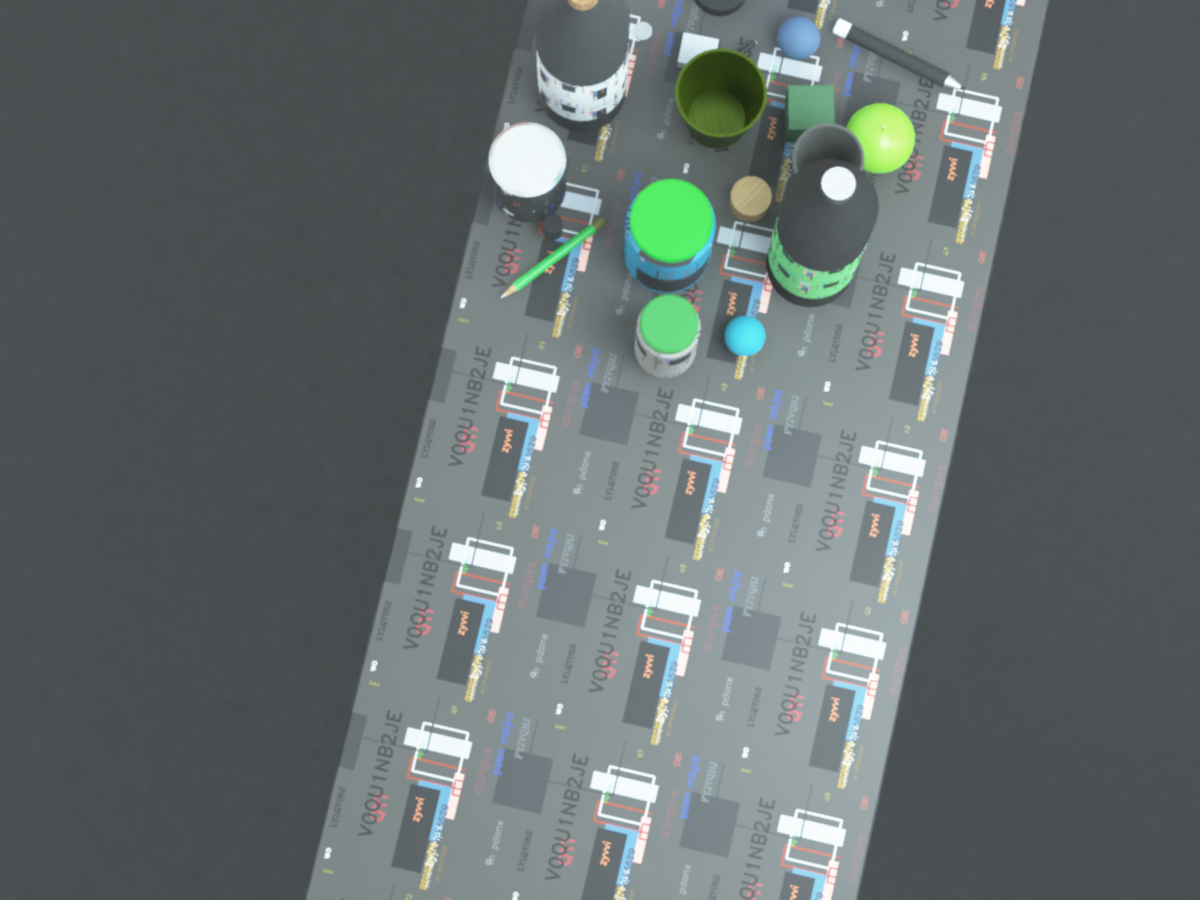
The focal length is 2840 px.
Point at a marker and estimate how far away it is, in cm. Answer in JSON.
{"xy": [895, 55], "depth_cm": 284.7}
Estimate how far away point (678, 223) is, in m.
2.69
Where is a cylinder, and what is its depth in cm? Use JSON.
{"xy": [750, 198], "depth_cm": 281.2}
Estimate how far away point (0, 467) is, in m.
3.65
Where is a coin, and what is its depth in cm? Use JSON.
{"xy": [642, 31], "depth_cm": 286.3}
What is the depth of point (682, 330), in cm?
268.8
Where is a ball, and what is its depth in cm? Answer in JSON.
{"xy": [745, 335], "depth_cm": 277.3}
